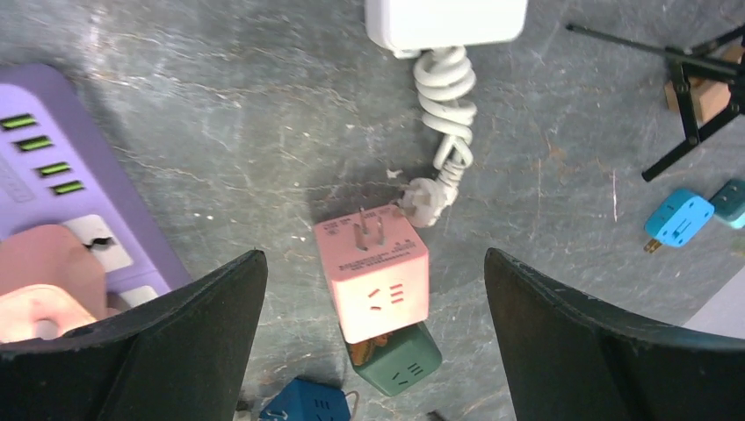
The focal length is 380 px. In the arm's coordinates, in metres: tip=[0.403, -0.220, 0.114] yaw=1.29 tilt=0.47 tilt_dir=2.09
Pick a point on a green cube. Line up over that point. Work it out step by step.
Green cube: at (396, 357)
Going straight down, the gripper lands at: (318, 159)
Gap right in the image ~ 0.034 m
Gap up in the image ~ -0.139 m
Image right, in the arm's axes = (cos(yaw), sin(yaw)) = (cos(1.29), sin(1.29)) = (0.277, 0.961)
Image up, in the arm's axes = (-sin(yaw), cos(yaw)) = (-0.961, 0.277)
Move = gap right * image right + gap up * image up = 0.034 * (0.277, 0.961) + (-0.139) * (-0.961, 0.277) = (0.143, -0.006) m
Goal = tip + move = (0.403, -0.220) + (0.143, -0.006) = (0.546, -0.226) m
Distance to move = sqrt(0.143**2 + (-0.006)**2) = 0.143 m
Already lined up (within 0.02 m)? 0.143 >= 0.02, so no
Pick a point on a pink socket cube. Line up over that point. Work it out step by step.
Pink socket cube: at (373, 249)
Going straight down, the gripper lands at: (318, 159)
Gap right in the image ~ 0.021 m
Gap up in the image ~ -0.046 m
Image right, in the arm's axes = (cos(yaw), sin(yaw)) = (cos(1.29), sin(1.29)) = (0.277, 0.961)
Image up, in the arm's axes = (-sin(yaw), cos(yaw)) = (-0.961, 0.277)
Move = gap right * image right + gap up * image up = 0.021 * (0.277, 0.961) + (-0.046) * (-0.961, 0.277) = (0.050, 0.007) m
Goal = tip + move = (0.403, -0.220) + (0.050, 0.007) = (0.453, -0.213) m
Distance to move = sqrt(0.050**2 + 0.007**2) = 0.050 m
Already lined up (within 0.02 m)? 0.050 >= 0.02, so no
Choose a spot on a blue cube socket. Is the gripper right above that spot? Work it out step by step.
Blue cube socket: at (683, 212)
Going straight down, the gripper lands at: (318, 159)
Gap right in the image ~ 0.356 m
Gap up in the image ~ -0.105 m
Image right, in the arm's axes = (cos(yaw), sin(yaw)) = (cos(1.29), sin(1.29)) = (0.277, 0.961)
Image up, in the arm's axes = (-sin(yaw), cos(yaw)) = (-0.961, 0.277)
Move = gap right * image right + gap up * image up = 0.356 * (0.277, 0.961) + (-0.105) * (-0.961, 0.277) = (0.200, 0.313) m
Goal = tip + move = (0.403, -0.220) + (0.200, 0.313) = (0.603, 0.093) m
Distance to move = sqrt(0.200**2 + 0.313**2) = 0.371 m
Lined up (within 0.02 m)? 0.371 >= 0.02, so no
